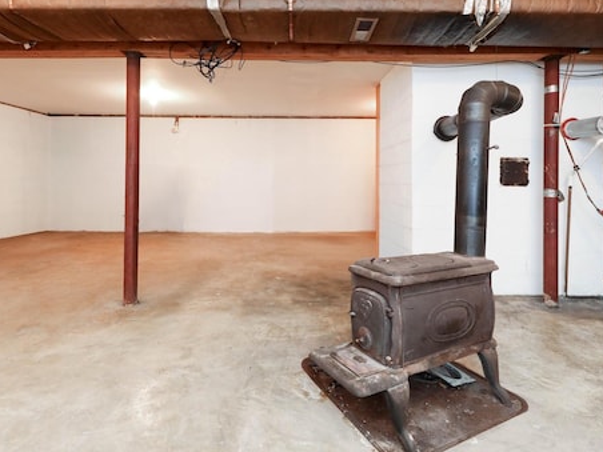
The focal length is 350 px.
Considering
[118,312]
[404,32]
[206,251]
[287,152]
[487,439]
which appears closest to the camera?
[487,439]

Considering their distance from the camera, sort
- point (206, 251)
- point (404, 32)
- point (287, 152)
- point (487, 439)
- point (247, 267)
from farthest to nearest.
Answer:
point (287, 152), point (206, 251), point (247, 267), point (404, 32), point (487, 439)

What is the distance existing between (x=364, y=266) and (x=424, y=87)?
2602mm

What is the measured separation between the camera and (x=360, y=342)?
1819mm

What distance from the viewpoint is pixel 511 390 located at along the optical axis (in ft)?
6.63

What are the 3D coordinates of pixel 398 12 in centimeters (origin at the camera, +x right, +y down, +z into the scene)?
(65, -145, 226)

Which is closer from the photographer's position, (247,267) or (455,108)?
(455,108)

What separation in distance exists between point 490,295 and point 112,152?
781 centimetres

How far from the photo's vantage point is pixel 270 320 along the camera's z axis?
2952mm

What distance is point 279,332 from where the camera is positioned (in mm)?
2730

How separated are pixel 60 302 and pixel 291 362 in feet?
7.94

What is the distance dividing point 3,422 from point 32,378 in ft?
1.31

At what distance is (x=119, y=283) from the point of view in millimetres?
3875

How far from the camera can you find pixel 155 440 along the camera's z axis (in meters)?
1.60

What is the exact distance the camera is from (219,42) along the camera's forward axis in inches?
119

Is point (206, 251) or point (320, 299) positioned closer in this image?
point (320, 299)

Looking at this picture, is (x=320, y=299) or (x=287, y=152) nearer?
(x=320, y=299)

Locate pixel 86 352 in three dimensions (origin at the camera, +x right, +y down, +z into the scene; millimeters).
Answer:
(-1458, 846, 2374)

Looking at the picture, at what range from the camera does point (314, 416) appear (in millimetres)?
1781

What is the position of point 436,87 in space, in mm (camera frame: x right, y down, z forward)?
(1406, -1456, 3531)

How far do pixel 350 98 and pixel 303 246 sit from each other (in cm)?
266

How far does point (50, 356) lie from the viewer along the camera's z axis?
2315mm

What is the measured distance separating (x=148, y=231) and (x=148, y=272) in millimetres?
3593
